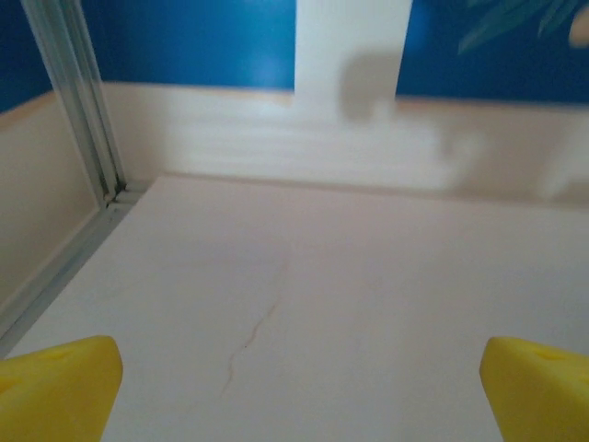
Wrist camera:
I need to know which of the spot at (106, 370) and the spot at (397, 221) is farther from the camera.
the spot at (397, 221)
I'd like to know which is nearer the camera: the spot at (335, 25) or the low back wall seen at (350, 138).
the spot at (335, 25)
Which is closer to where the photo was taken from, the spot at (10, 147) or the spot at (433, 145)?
the spot at (10, 147)
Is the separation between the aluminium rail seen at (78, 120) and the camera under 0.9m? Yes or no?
yes
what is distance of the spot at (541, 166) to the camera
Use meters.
roughly 0.477m
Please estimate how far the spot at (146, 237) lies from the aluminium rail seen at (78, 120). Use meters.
roughly 0.190m
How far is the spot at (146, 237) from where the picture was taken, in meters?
roughly 0.417m
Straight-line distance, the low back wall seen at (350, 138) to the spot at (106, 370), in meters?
roughly 0.437m
